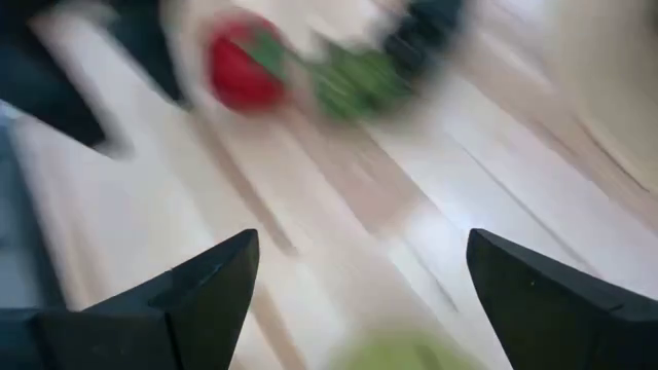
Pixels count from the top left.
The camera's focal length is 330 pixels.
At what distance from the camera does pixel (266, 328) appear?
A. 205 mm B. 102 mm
A. 205 mm
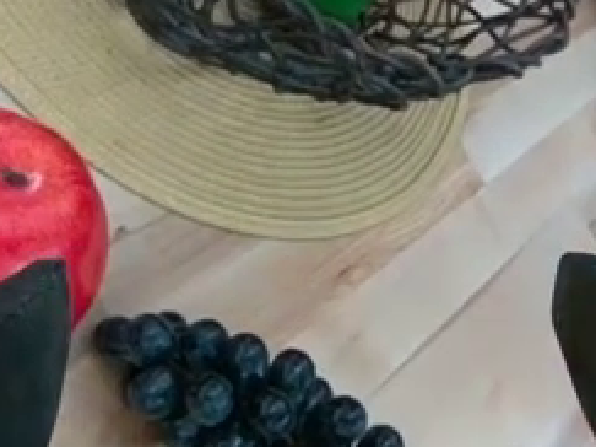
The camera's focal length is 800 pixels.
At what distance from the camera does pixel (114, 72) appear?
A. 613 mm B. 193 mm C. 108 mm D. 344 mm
D. 344 mm
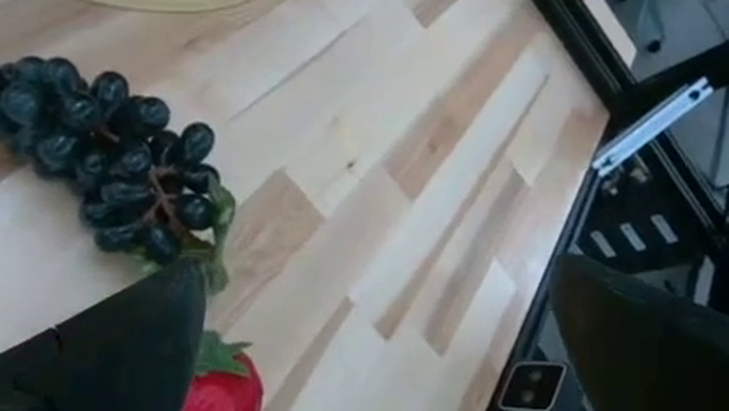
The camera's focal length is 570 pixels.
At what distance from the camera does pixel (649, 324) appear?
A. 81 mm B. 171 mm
A. 81 mm
